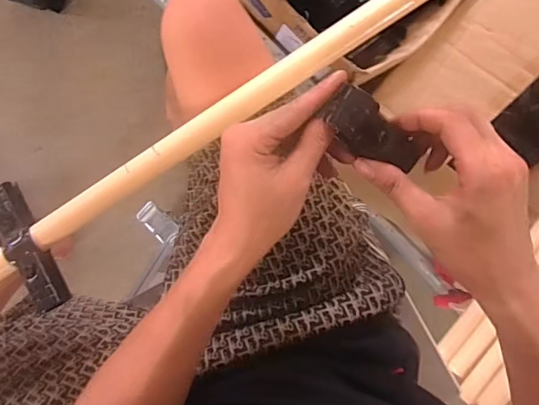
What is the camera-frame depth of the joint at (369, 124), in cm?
34.4
